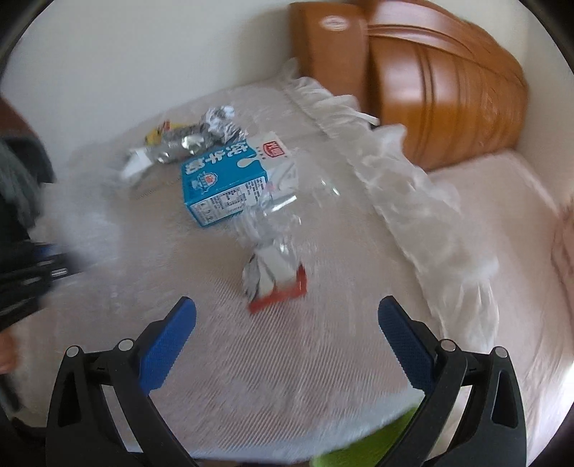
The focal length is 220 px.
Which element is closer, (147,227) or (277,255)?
(277,255)

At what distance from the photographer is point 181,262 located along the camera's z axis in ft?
0.631

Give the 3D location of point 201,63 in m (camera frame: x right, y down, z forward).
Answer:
(-0.185, -0.379, 0.348)

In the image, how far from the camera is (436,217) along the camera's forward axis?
0.590 feet

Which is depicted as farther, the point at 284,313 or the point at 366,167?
the point at 366,167

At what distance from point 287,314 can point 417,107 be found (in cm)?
56.2

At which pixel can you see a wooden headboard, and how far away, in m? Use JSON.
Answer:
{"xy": [431, 72], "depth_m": 0.354}

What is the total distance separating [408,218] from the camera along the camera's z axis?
0.188 meters

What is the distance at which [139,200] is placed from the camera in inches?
9.59

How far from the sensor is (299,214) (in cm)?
20.7

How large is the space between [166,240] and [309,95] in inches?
12.60

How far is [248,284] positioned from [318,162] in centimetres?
16.3

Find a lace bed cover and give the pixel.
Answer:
(323, 341)

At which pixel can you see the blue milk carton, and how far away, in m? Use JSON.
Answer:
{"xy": [224, 183], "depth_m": 0.182}

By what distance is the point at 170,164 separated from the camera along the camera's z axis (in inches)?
10.72

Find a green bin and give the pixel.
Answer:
(359, 453)

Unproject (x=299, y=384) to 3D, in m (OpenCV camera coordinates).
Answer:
(0.010, 0.106, 0.132)

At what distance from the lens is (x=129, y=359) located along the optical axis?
0.056 m

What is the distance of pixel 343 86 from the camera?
0.377 meters

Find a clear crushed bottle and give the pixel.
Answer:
(283, 194)

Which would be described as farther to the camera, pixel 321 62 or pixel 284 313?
pixel 321 62

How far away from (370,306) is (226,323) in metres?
0.114

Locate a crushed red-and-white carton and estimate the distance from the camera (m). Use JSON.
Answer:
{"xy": [274, 277], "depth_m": 0.144}
